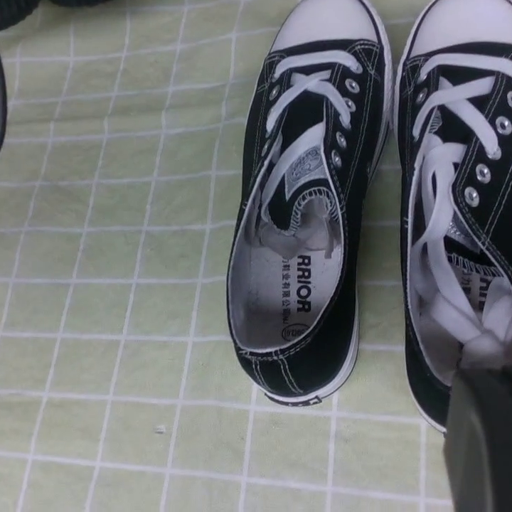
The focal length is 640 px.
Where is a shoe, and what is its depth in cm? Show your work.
Pixel: (318, 118)
Endpoints: (242, 190), (362, 207)
Size in pixels = sqrt((362 - 242)**2 + (207 - 190)**2) = 121 px
Physical size ~ 6.5 cm
Depth = focal length * physical size / size in pixels = 640 * 6.5 / 121 = 34.4 cm
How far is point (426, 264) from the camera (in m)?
0.335
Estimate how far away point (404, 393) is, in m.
0.356
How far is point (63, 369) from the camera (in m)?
0.430
